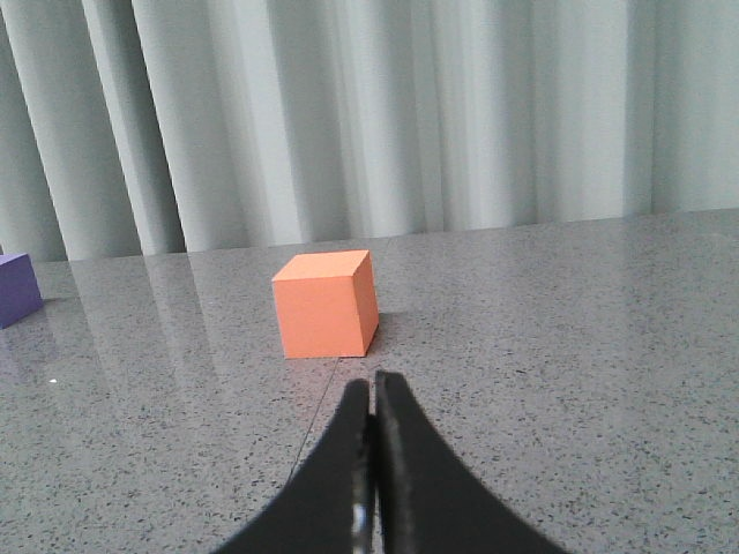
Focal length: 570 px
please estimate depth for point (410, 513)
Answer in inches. I'd estimate 2.7 inches.
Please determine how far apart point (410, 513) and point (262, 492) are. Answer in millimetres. About 233 millimetres, straight-line.
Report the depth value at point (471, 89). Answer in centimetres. Roughly 64.6 centimetres from the viewpoint.
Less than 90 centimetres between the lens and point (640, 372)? yes
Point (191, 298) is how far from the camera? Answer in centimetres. 58.0 centimetres, roughly.
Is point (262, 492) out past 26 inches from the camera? no
